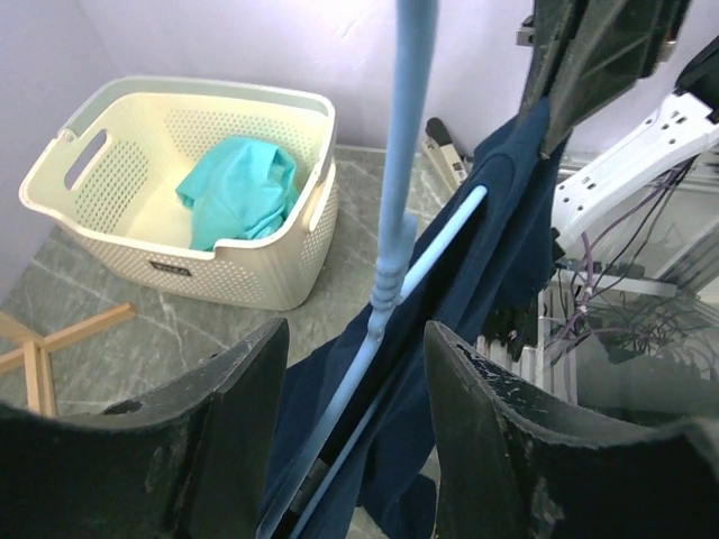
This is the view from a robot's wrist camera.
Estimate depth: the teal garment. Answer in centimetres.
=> 64.5 centimetres
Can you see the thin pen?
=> no
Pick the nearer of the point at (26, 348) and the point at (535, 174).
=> the point at (535, 174)
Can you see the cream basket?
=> yes
